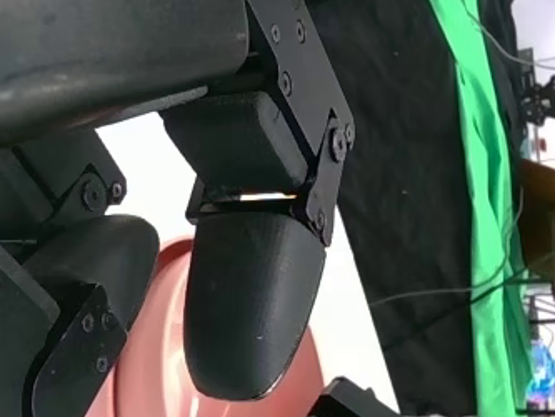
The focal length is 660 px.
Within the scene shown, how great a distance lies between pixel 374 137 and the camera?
34.43 inches

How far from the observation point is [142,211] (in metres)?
0.35

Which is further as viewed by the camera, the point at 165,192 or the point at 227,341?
the point at 165,192

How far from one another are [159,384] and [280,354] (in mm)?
95

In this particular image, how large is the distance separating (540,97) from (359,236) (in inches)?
23.95

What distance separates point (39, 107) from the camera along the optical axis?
0.217 feet

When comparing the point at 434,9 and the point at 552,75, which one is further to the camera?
the point at 552,75

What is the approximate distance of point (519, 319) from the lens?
1.14 m

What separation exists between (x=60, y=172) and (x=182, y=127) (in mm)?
23

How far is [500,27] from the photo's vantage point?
112.9 cm

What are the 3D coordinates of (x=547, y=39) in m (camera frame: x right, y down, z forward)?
(0.832, -0.521, 2.075)

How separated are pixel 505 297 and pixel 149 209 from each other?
822 mm

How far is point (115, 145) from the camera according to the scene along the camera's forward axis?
33.3cm

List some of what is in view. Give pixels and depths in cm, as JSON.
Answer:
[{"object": "green cloth", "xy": [484, 142], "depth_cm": 91.4}, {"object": "black curtain", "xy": [419, 172], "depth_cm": 89.1}]

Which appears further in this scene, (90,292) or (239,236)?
(239,236)

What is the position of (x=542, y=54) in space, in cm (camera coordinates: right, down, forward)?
(82.7, -48.1, 209.9)

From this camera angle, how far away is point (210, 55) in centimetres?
8.9

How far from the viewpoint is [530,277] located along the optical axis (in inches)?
43.30
